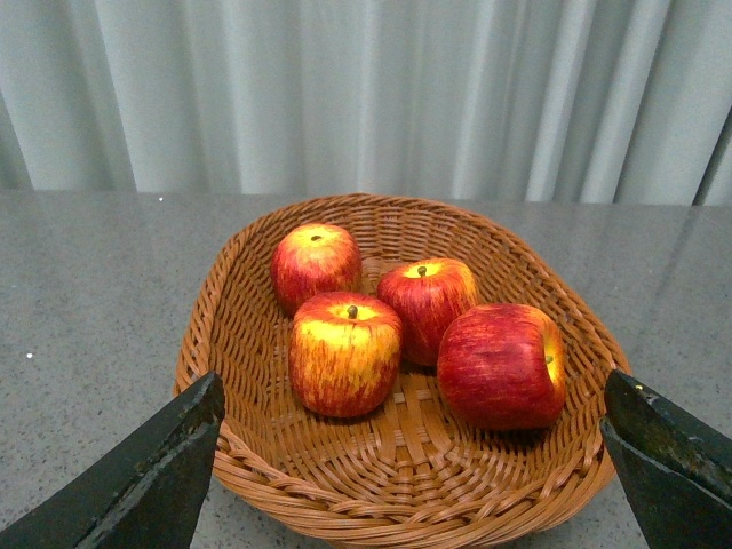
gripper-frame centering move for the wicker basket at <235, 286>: Left by 10.3 cm and down by 9.8 cm.
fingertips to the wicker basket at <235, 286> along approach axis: 20.5 cm.
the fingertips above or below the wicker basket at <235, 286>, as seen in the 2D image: Below.
